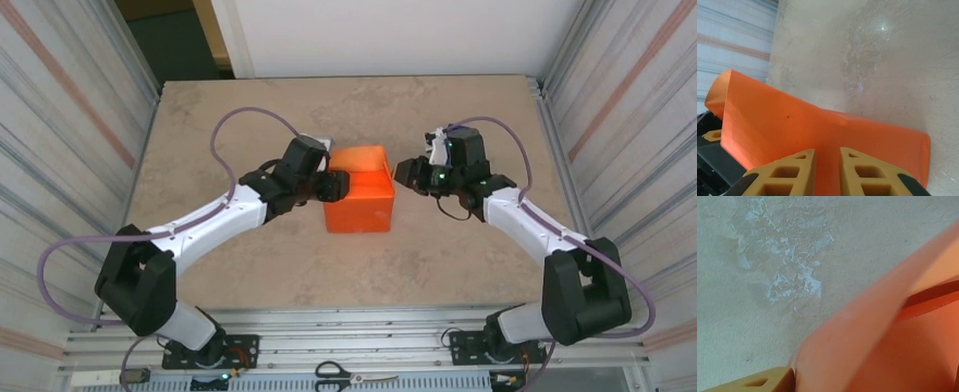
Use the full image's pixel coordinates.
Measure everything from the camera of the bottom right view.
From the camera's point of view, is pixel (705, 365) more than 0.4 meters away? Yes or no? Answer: No.
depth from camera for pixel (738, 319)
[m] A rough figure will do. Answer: Approximately 0.23 meters.
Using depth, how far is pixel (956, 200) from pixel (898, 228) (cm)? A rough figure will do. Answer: Approximately 7 centimeters.
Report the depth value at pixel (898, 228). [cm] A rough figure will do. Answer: Approximately 26 centimeters.
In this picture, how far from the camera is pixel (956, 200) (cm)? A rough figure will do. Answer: Approximately 28 centimeters.
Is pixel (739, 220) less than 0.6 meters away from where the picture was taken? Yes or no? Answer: Yes.
